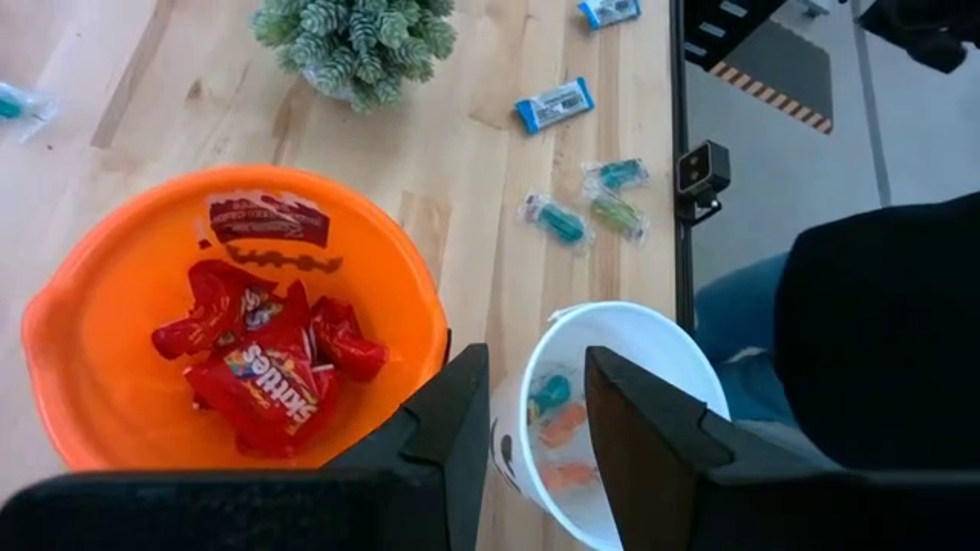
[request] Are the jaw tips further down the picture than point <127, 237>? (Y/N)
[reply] Y.
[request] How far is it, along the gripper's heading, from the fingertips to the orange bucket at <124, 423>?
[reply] About 9.3 cm.
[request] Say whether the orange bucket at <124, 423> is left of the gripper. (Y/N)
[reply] Y.
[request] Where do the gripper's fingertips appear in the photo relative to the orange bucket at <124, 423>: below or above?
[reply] Above.
